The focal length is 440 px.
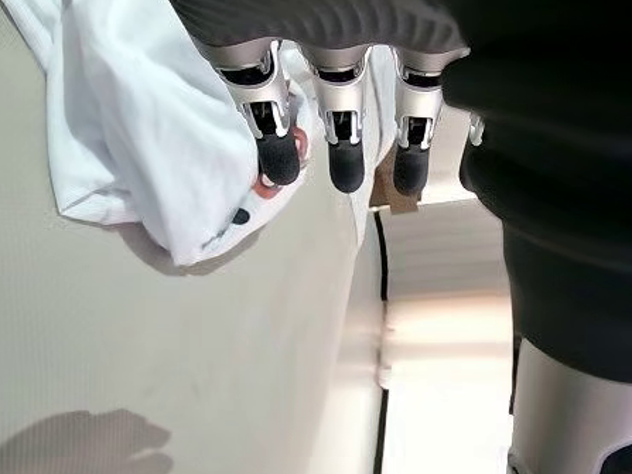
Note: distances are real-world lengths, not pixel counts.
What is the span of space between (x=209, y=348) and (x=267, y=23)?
0.34m

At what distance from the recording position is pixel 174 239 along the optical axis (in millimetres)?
326

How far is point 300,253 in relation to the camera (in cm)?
55.3

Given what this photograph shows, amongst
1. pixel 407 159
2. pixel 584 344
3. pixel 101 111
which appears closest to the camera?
pixel 584 344

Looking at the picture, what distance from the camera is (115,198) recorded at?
302 mm

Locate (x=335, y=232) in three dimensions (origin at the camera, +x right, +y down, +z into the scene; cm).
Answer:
(3.2, -0.4, 67.1)

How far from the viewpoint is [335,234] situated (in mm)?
671

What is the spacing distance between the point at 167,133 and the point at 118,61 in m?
0.04

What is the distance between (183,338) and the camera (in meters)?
0.37

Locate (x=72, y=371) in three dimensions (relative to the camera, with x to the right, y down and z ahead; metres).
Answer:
(-0.152, 0.087, 0.299)

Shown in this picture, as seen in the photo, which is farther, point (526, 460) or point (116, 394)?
point (116, 394)

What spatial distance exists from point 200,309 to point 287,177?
23.6 centimetres

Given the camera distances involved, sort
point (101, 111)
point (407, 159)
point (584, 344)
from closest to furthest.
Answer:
point (584, 344) → point (407, 159) → point (101, 111)

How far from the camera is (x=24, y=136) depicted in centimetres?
27.2

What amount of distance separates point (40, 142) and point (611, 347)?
11.87 inches

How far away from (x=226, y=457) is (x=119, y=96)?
1.064 feet

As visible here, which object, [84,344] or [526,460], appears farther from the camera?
[84,344]

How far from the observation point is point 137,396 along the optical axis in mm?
338

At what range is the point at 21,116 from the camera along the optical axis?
27.0cm

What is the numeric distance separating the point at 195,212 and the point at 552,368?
0.940 ft

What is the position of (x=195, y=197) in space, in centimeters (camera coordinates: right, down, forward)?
(-7.8, -2.5, 31.4)

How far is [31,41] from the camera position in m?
0.28

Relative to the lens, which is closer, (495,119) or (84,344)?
(495,119)
